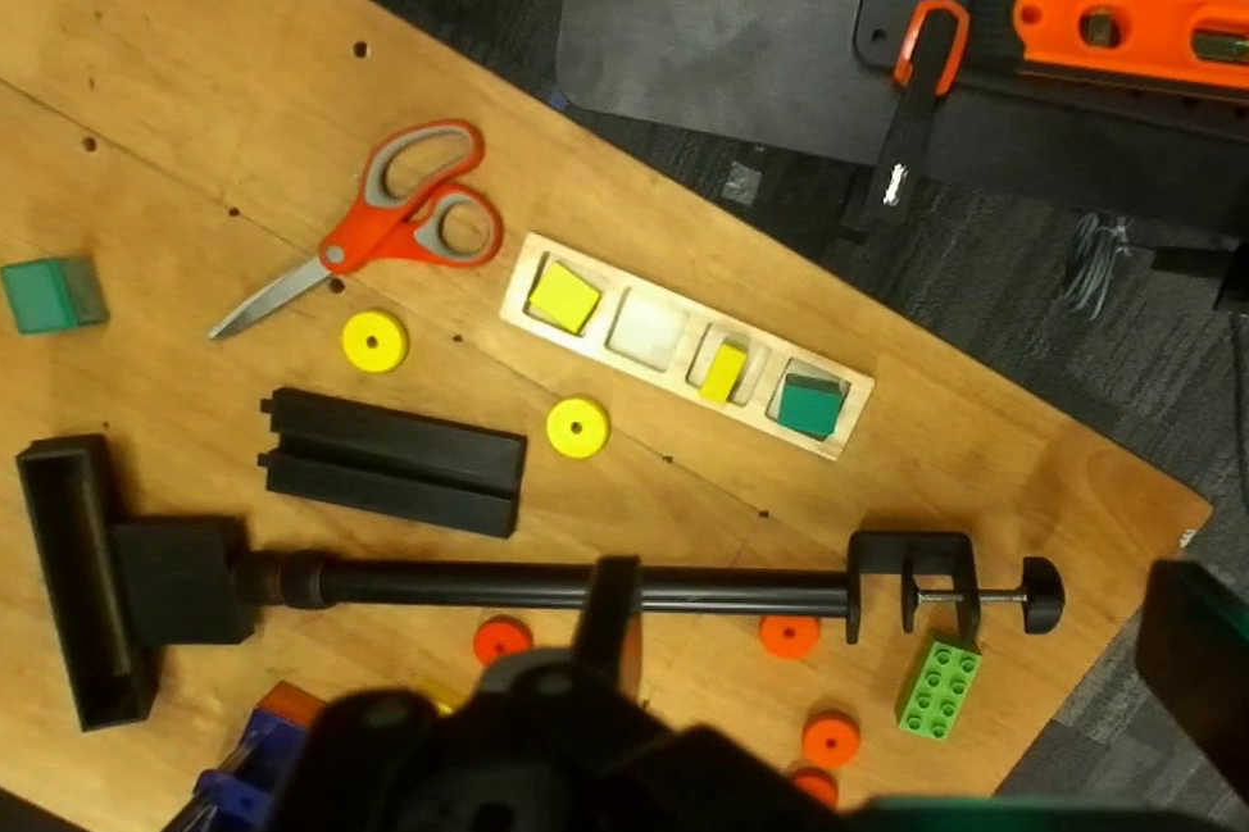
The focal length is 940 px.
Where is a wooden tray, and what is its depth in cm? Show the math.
Position in the image: (686, 346)
Opposite edges: (512, 274), (857, 422)
Apparent size = sqrt((857 - 512)**2 + (422 - 274)**2) = 375 px
Real size ~ 21.5 cm
Distance from the camera = focal length * real size / apparent size = 940 * 21.5 / 375 = 53.9 cm
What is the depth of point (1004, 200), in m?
1.352
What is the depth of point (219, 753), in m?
0.644
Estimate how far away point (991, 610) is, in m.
0.584
